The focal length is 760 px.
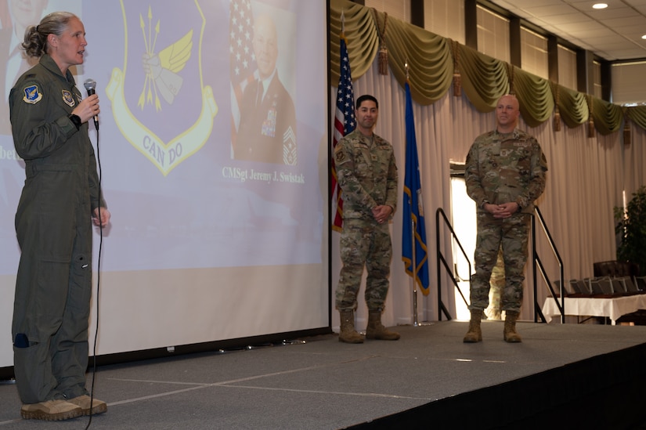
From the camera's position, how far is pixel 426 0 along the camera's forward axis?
8.57 m

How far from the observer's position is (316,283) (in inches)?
224

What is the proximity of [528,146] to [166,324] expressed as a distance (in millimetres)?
2564

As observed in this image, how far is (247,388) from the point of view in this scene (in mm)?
3365

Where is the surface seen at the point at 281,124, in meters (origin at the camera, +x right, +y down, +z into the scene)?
(-0.30, -0.64, 5.43)

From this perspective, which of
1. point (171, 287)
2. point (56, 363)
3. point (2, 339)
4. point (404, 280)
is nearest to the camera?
point (56, 363)

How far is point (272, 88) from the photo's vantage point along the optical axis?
212 inches

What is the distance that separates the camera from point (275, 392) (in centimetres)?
324

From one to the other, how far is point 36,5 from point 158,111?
0.90 m

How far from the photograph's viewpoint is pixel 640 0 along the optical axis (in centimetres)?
948

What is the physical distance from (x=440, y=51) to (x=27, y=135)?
5982mm

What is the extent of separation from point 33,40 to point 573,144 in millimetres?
9889

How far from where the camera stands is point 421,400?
291 centimetres

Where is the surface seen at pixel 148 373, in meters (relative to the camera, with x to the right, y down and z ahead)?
(-0.90, 0.82, 3.94)

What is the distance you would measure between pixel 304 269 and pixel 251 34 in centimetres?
171

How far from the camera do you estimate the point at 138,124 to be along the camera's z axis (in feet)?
14.4

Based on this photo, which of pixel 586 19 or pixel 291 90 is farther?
pixel 586 19

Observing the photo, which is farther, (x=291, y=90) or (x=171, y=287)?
(x=291, y=90)

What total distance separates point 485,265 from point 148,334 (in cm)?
217

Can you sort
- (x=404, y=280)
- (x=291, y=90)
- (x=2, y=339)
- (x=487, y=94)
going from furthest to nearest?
(x=487, y=94)
(x=404, y=280)
(x=291, y=90)
(x=2, y=339)

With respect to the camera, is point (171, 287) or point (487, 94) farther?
point (487, 94)

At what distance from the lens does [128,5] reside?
172 inches

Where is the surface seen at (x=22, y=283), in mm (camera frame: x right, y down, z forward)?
(-1048, 237, 2658)
